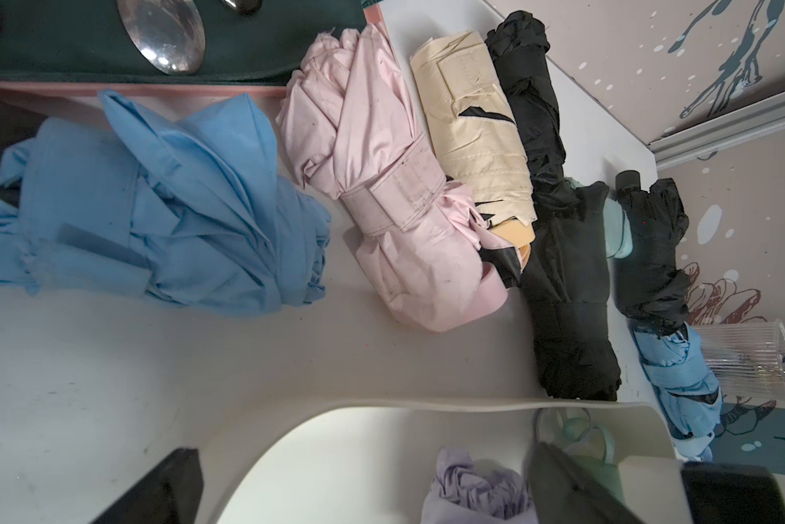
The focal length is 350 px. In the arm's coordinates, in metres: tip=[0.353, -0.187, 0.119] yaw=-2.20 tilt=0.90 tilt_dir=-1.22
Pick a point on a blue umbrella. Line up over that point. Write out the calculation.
Blue umbrella: pixel (146, 213)
Going straight down, the gripper lands at: (249, 411)
Offset right in the image ≈ -0.058 m
Offset up in the image ≈ 0.071 m
Image right, in the arm's axes = (cos(yaw), sin(yaw)) = (cos(-2.20), sin(-2.20)) = (-0.589, -0.808)
Image up, in the arm's axes = (-sin(yaw), cos(yaw)) = (0.808, -0.589)
Move = offset right · image right + offset up · image up = -0.058 · (-0.589, -0.808) + 0.071 · (0.808, -0.589) = (0.092, 0.005) m
Target = tip + move = (0.353, -0.187) + (0.092, 0.005) = (0.445, -0.182) m
Length of the move = √(0.092² + 0.005²) = 0.092 m
Lined up before the move (within 0.02 m)? 0.092 ≥ 0.02, so no
